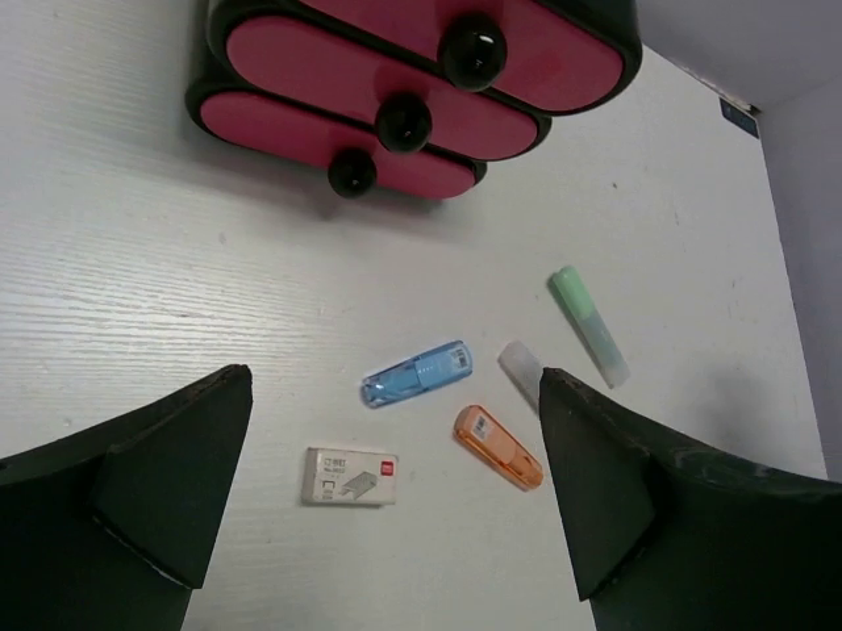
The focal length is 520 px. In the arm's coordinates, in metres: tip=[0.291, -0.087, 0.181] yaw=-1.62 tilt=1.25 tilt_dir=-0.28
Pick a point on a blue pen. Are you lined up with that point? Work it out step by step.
Blue pen: pixel (445, 364)
Where the gripper would land if it went straight down: (231, 424)
Error right in the image: about 0.134 m
Error up in the image: about 0.046 m
Image right, in the arm's axes = (cos(yaw), sin(yaw)) = (cos(-1.62), sin(-1.62)) = (-0.049, -0.999)
Image up, in the arm's axes = (-sin(yaw), cos(yaw)) = (0.999, -0.049)
Move = error right * image right + error up * image up = 0.134 * (-0.049, -0.999) + 0.046 * (0.999, -0.049) = (0.039, -0.136) m
Target = tip + move = (0.291, -0.087) + (0.039, -0.136) = (0.330, -0.223) m
Distance to move = sqrt(0.039^2 + (-0.136)^2) = 0.141 m
Lined up (within 0.02 m)? 0.141 >= 0.02, so no
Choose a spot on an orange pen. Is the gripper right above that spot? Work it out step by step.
Orange pen: pixel (478, 430)
Where the gripper would land if it went straight down: (231, 424)
Error right in the image: about 0.164 m
Error up in the image: about 0.003 m
Image right, in the arm's axes = (cos(yaw), sin(yaw)) = (cos(-1.62), sin(-1.62)) = (-0.049, -0.999)
Image up, in the arm's axes = (-sin(yaw), cos(yaw)) = (0.999, -0.049)
Move = error right * image right + error up * image up = 0.164 * (-0.049, -0.999) + 0.003 * (0.999, -0.049) = (-0.005, -0.164) m
Target = tip + move = (0.291, -0.087) + (-0.005, -0.164) = (0.286, -0.251) m
Distance to move = sqrt((-0.005)^2 + (-0.164)^2) = 0.164 m
Lined up (within 0.02 m)? 0.164 >= 0.02, so no
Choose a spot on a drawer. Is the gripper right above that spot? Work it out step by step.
Drawer: pixel (284, 55)
Where the gripper would land if it went straight down: (231, 424)
Error right in the image: about -0.021 m, ignoring height (the point only appears right of the landing spot because of the viewpoint)
Error up in the image: about 0.159 m
Image right, in the arm's axes = (cos(yaw), sin(yaw)) = (cos(-1.62), sin(-1.62)) = (-0.049, -0.999)
Image up, in the arm's axes = (-sin(yaw), cos(yaw)) = (0.999, -0.049)
Move = error right * image right + error up * image up = -0.021 * (-0.049, -0.999) + 0.159 * (0.999, -0.049) = (0.160, 0.013) m
Target = tip + move = (0.291, -0.087) + (0.160, 0.013) = (0.451, -0.074) m
Distance to move = sqrt(0.160^2 + 0.013^2) = 0.161 m
Lined up (within 0.02 m)? 0.161 >= 0.02, so no
